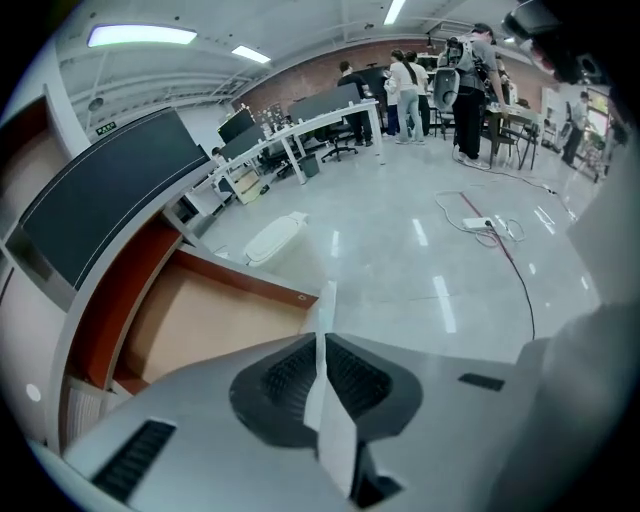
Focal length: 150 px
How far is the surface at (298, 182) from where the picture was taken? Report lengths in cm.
236.6 centimeters

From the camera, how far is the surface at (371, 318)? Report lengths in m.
0.651 meters

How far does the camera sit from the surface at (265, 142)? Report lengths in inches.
66.5 inches

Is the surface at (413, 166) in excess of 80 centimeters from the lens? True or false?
true

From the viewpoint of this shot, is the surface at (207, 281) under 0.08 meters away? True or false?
false

